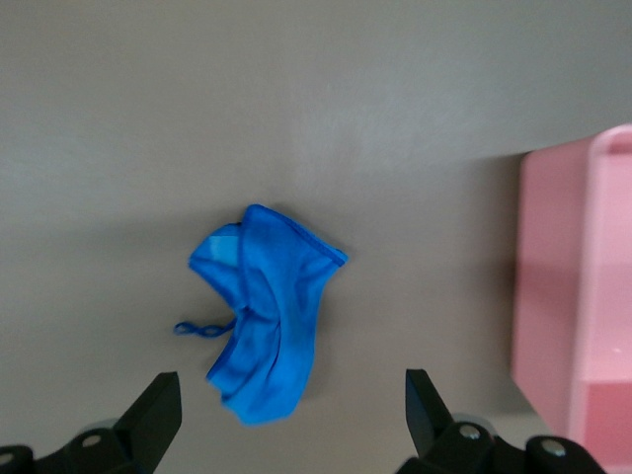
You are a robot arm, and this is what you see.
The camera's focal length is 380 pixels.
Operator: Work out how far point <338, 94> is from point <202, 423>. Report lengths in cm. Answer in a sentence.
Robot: I get 32.4 cm.
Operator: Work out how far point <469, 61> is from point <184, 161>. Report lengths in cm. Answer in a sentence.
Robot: I get 24.7 cm.
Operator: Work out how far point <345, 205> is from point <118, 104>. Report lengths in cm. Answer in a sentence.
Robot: I get 20.4 cm.
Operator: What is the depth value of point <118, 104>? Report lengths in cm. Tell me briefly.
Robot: About 31.0 cm from the camera.
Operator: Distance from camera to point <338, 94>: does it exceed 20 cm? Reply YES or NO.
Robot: YES
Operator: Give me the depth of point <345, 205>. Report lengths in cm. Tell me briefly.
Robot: Estimated at 32.7 cm.
